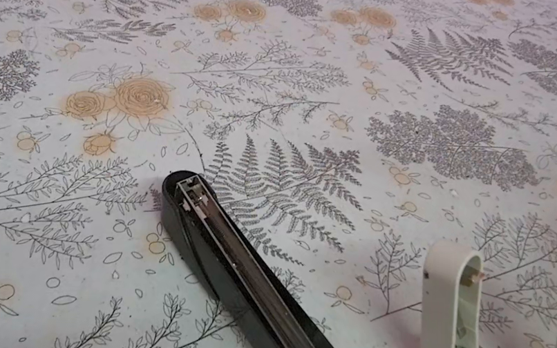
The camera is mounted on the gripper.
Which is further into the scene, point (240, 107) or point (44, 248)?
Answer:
Point (240, 107).
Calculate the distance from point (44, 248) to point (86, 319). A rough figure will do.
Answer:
~5cm.
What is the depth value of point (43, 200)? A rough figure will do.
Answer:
~25cm.
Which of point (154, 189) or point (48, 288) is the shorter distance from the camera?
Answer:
Point (48, 288).
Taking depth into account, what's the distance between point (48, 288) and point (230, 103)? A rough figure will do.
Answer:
~18cm.
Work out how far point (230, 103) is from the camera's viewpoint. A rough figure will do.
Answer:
~35cm.
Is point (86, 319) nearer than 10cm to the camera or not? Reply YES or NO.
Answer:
NO.
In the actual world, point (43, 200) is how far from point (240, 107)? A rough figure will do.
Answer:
~16cm.
